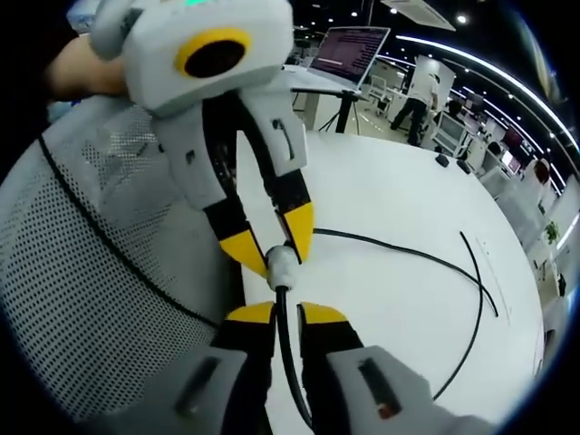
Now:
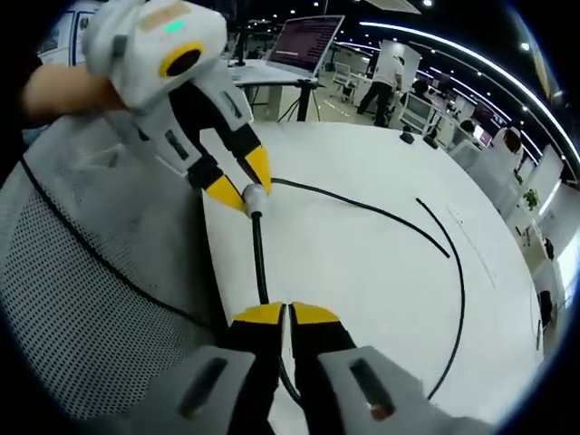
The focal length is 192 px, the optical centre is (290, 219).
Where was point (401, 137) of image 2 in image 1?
[436, 159]
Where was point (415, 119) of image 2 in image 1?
[447, 139]
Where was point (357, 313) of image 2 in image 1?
[383, 344]
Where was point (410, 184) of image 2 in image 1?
[444, 212]
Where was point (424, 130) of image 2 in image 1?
[455, 152]
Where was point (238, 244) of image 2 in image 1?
hidden
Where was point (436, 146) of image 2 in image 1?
[468, 171]
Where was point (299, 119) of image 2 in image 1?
[337, 130]
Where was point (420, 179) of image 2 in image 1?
[454, 207]
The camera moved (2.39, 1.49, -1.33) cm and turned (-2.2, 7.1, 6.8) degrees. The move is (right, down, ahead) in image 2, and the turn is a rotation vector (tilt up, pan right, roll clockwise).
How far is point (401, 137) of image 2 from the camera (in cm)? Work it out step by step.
In image 1: (436, 159)
Lens distortion: too large to triangulate
Depth ~ 66.7 cm
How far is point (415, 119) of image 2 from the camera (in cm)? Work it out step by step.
In image 1: (447, 139)
Lens distortion: too large to triangulate
Depth ~ 206.9 cm
